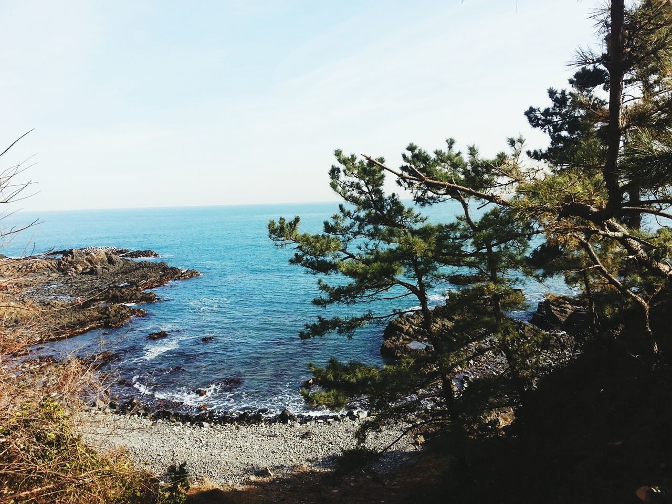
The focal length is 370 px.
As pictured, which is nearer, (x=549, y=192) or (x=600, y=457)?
(x=549, y=192)

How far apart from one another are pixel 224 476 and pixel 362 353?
41.4 feet

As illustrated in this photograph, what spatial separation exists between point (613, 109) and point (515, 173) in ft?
6.26

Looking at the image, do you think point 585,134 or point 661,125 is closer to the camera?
point 661,125

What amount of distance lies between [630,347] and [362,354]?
57.9 feet

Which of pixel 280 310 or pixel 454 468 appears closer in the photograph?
pixel 454 468

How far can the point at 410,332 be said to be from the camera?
25938mm

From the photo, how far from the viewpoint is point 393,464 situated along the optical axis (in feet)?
48.2

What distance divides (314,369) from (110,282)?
43.8 m

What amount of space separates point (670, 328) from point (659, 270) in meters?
4.02

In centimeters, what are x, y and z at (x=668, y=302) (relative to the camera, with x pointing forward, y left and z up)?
(927, -822, -125)

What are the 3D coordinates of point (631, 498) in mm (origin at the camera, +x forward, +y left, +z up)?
(5367, -4235, -3529)

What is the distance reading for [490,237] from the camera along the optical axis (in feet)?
27.3

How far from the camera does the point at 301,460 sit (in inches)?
595

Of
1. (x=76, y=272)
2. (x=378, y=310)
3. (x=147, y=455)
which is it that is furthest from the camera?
(x=76, y=272)

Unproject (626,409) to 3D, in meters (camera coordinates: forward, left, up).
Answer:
(7.29, -5.65, -3.07)

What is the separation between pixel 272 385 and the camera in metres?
21.8

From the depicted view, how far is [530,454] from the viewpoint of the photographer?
800 centimetres

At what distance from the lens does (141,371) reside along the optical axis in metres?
23.5

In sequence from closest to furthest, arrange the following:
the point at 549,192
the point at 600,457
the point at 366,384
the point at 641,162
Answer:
the point at 641,162 → the point at 549,192 → the point at 600,457 → the point at 366,384

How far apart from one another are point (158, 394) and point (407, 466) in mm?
14335

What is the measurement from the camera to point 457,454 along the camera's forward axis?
8445 mm

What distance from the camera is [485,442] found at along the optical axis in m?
9.13
